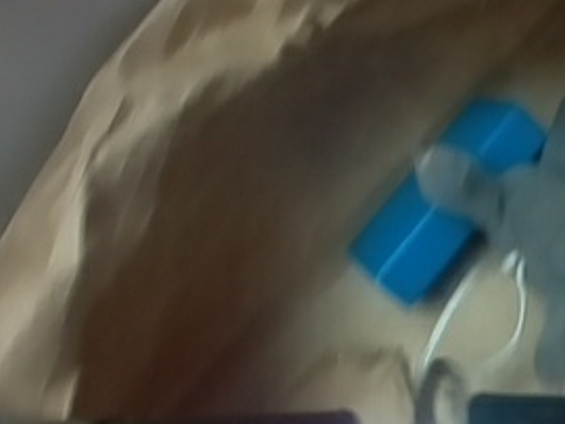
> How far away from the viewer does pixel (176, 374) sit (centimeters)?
20.5 cm
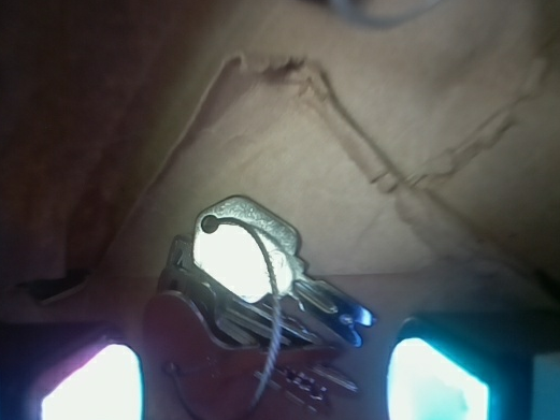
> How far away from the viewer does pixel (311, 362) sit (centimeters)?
9.4 cm
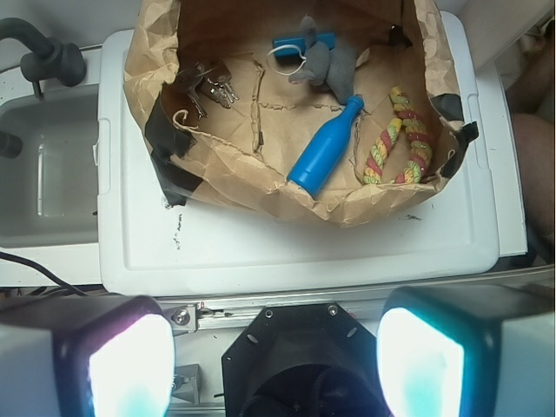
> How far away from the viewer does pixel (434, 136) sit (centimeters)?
25.7 cm
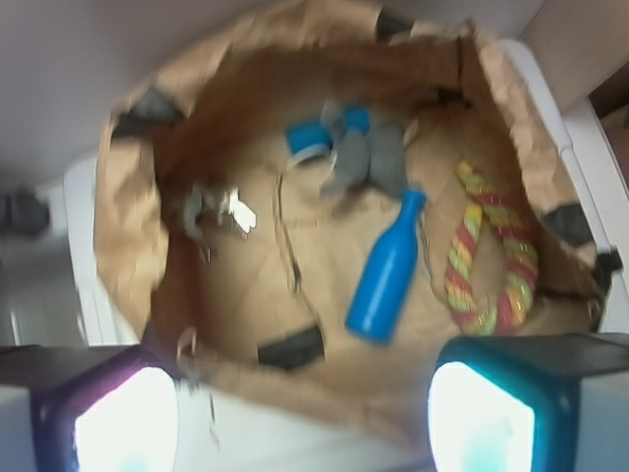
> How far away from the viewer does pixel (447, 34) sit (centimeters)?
16.8 cm
